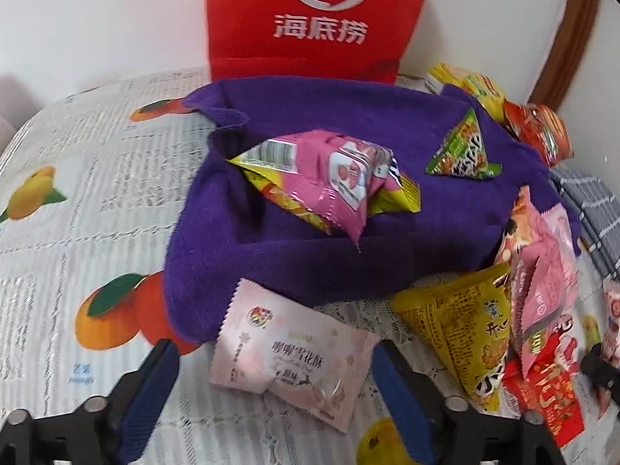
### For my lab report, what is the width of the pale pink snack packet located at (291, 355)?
About 4.4 cm.

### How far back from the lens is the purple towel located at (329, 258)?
About 13.9 cm.

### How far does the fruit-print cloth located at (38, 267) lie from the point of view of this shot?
About 16.2 cm.

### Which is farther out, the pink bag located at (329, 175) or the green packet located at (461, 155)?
The green packet.

